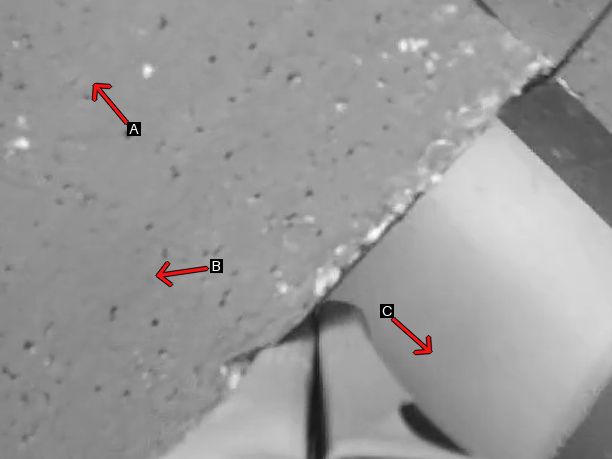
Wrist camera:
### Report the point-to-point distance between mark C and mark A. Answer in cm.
Around 13.7 cm.

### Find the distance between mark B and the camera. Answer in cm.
Around 10.5 cm.

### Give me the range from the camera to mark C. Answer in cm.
Around 19.8 cm.

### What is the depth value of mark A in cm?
Around 10.5 cm.

